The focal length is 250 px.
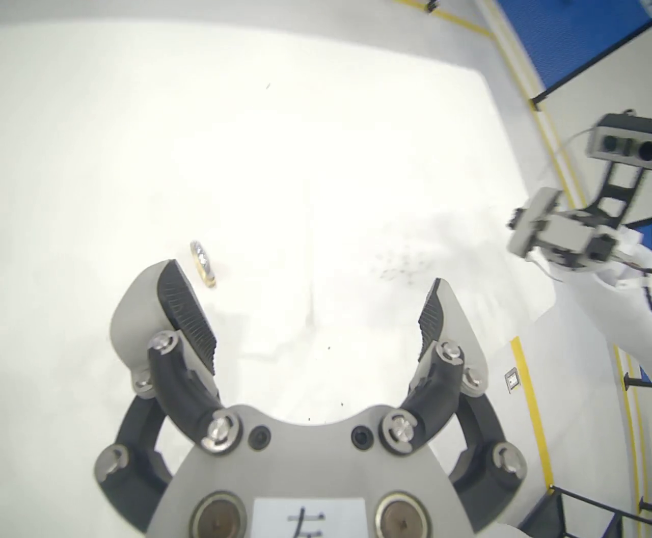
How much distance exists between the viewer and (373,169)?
0.37 m

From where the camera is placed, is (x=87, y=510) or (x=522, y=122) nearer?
(x=87, y=510)

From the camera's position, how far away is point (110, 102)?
0.24 metres

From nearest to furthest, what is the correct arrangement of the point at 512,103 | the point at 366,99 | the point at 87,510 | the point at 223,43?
the point at 87,510 < the point at 223,43 < the point at 366,99 < the point at 512,103

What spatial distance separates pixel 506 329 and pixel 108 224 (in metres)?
0.63

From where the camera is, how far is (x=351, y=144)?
0.36 metres

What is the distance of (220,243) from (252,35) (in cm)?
30.3

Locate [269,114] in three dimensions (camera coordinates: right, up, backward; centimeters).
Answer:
(-6.3, 20.2, -31.2)

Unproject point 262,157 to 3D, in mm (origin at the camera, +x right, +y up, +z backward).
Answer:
(-69, 139, -300)

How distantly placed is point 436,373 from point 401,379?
0.30 metres

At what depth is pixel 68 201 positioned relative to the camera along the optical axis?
0.708 feet

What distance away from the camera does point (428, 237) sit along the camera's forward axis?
1.291 feet

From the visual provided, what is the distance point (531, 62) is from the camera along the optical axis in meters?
1.94

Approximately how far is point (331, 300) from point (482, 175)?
42.9cm

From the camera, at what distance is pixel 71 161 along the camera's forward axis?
22.0 cm

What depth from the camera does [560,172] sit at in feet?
6.94

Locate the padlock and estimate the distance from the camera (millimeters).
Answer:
[202, 264], 248 millimeters

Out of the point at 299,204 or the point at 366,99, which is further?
the point at 366,99
